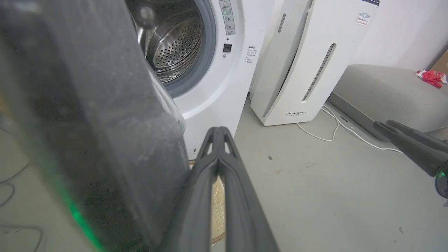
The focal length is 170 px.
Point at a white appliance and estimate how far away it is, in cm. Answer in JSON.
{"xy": [322, 25], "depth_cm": 66.6}
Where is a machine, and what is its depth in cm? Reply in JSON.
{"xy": [203, 63], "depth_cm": 48.1}
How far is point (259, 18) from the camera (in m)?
0.428
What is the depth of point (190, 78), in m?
0.500
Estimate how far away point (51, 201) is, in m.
0.527
